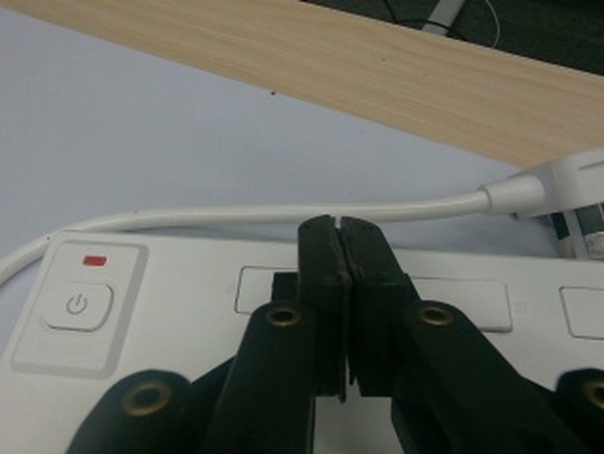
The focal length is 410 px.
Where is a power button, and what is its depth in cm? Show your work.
Location: (76, 301)
Opposite edges: (75, 328), (79, 283)
Span in the image = √((79 − 75)² + (328 − 283)²) = 45 px
Physical span ≈ 1.3 cm
Distance = focal length × physical span / span in the image = 410 × 1.3 / 45 = 11.8 cm
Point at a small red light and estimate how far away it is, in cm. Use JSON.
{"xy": [92, 261], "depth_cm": 12.1}
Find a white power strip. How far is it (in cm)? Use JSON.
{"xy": [141, 302], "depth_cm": 11.5}
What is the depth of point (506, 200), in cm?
13.1
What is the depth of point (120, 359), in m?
0.11
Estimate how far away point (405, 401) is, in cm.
7.1
